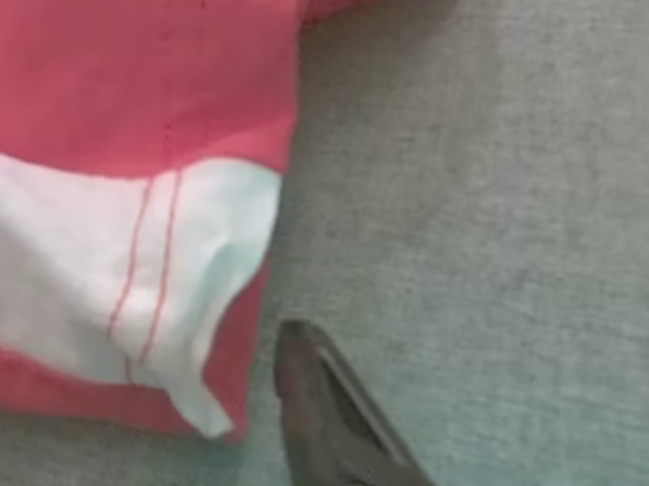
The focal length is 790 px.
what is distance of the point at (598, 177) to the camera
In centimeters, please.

18.8 cm

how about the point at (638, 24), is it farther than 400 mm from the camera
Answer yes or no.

no

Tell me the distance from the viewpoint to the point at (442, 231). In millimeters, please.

177 mm

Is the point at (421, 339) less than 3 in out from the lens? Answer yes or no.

no

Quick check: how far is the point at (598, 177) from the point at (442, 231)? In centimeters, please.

3.6 cm

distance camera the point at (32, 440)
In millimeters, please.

135 mm

